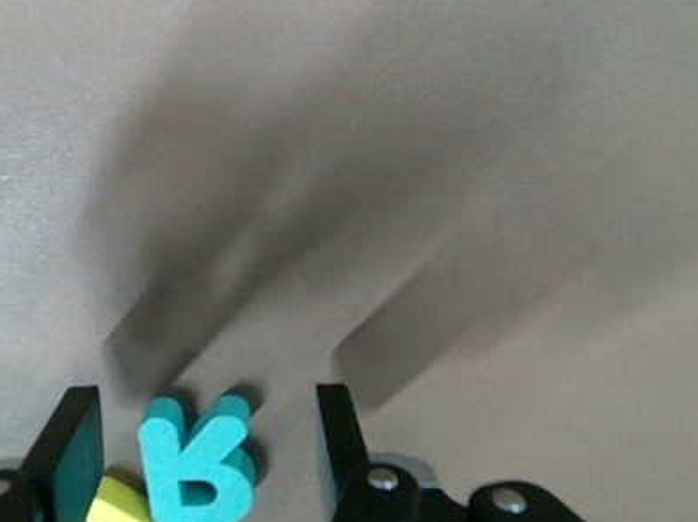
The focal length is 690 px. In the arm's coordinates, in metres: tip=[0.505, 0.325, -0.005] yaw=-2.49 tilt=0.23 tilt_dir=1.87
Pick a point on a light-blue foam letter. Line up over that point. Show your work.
Light-blue foam letter: at (199, 473)
Where the gripper would land: (207, 414)
Offset right in the image ≈ -0.002 m
Offset up in the image ≈ -0.012 m
Image right, in the arm's axes = (cos(yaw), sin(yaw)) = (cos(-2.49), sin(-2.49)) = (-0.795, -0.606)
Image up, in the arm's axes = (-sin(yaw), cos(yaw)) = (0.606, -0.795)
Move = offset right * image right + offset up * image up = -0.002 * (-0.795, -0.606) + (-0.012) * (0.606, -0.795) = (-0.006, 0.011) m
New position = tip + move = (0.505, 0.325) + (-0.006, 0.011) = (0.499, 0.336) m
Length of the move = sqrt((-0.006)^2 + 0.011^2) = 0.013 m
Lined up to begin with (within 0.02 m)? 0.013 < 0.02, so yes
